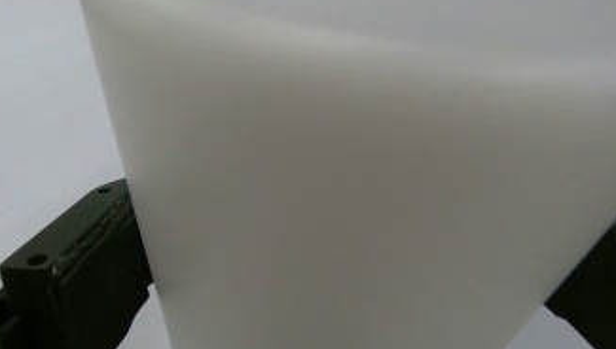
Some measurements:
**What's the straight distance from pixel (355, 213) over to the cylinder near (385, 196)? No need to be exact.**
4 mm.

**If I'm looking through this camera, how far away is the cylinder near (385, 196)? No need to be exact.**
45 mm.

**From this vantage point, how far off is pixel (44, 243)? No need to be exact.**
67 mm.

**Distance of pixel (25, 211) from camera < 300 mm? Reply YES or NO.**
YES.

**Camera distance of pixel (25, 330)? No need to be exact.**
62 mm.

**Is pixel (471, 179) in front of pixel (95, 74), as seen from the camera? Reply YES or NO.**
YES.

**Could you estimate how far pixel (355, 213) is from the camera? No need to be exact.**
47 mm.

